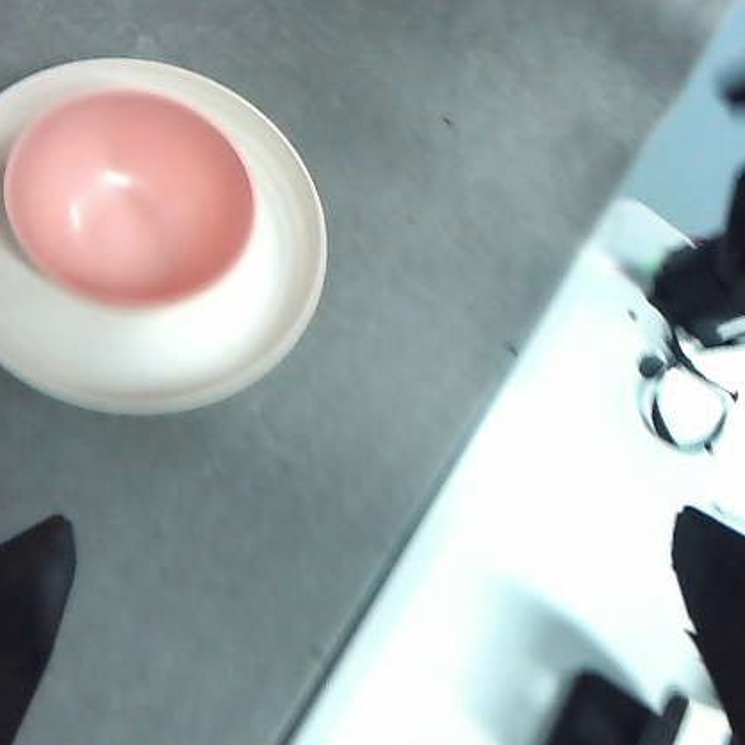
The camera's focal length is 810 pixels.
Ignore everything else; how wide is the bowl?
12.2 centimeters
